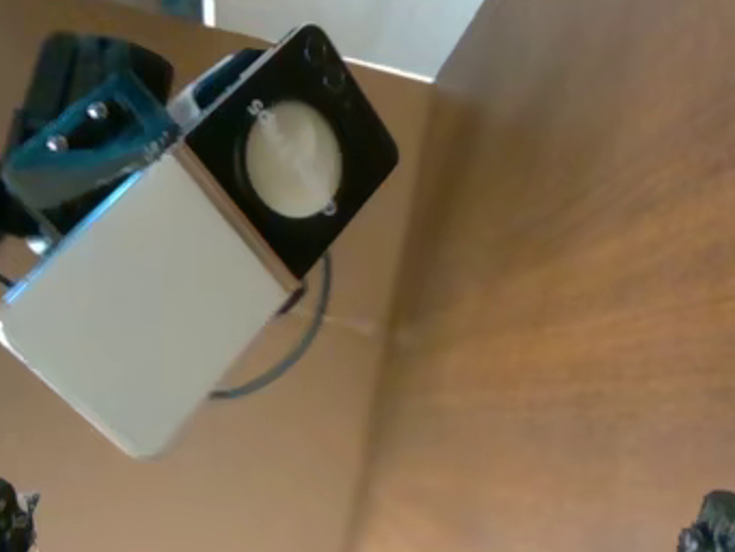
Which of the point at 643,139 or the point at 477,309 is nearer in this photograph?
the point at 643,139

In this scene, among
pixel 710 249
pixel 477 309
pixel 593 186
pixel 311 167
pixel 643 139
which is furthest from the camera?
pixel 477 309

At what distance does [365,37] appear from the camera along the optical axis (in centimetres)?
104.5

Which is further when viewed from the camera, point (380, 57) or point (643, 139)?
point (380, 57)

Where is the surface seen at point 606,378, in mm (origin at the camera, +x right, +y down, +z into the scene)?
(130, 56, 382)

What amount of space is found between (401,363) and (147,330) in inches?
25.10

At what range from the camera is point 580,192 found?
18.12 inches

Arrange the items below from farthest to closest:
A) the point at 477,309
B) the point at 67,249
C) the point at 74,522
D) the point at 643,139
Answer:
1. the point at 74,522
2. the point at 477,309
3. the point at 643,139
4. the point at 67,249

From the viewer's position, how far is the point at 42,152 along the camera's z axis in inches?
10.10

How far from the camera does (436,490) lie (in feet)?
2.033

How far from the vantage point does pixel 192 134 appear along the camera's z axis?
23.9 cm

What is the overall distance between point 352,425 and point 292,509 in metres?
0.140

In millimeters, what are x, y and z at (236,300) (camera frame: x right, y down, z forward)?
(-46, 9, 246)

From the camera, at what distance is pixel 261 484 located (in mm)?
964

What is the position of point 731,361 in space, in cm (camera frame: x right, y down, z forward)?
(15.0, 3.5, 28.9)

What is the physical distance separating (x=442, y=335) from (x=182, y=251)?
48.8 cm

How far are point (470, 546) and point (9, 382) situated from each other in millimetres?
712

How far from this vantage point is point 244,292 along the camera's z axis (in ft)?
0.812

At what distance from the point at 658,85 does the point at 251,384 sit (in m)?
0.726

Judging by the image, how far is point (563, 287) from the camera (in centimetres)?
45.6

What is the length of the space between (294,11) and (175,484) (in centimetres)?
69.3

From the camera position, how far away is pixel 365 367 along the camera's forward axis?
1.014 meters
